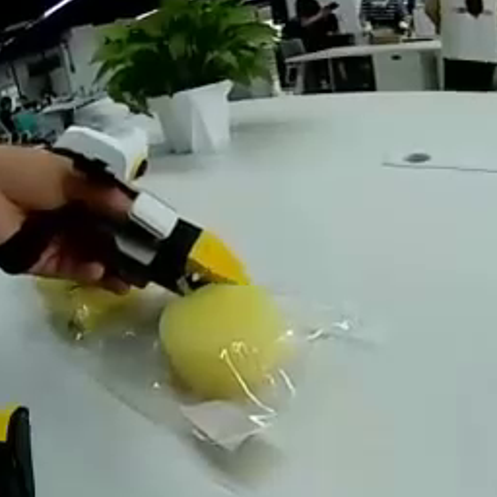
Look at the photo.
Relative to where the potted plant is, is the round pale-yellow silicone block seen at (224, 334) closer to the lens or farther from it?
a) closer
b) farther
a
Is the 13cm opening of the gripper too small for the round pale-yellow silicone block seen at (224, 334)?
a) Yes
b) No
b
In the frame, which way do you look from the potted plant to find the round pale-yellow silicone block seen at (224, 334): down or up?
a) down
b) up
a
